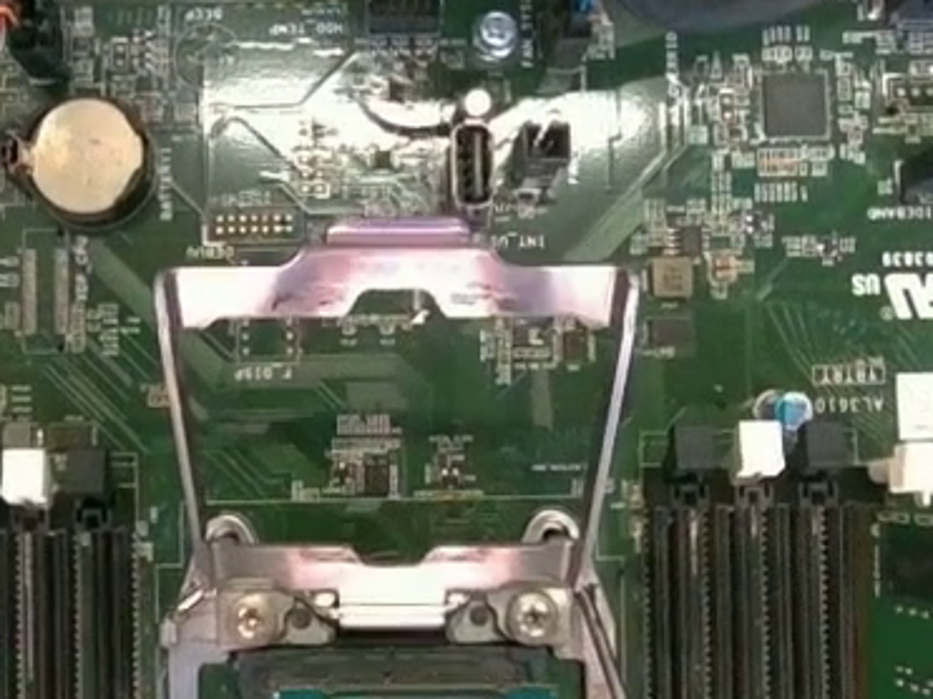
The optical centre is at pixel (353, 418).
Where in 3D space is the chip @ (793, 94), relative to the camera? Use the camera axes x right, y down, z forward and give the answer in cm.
7.6, -5.6, 17.2
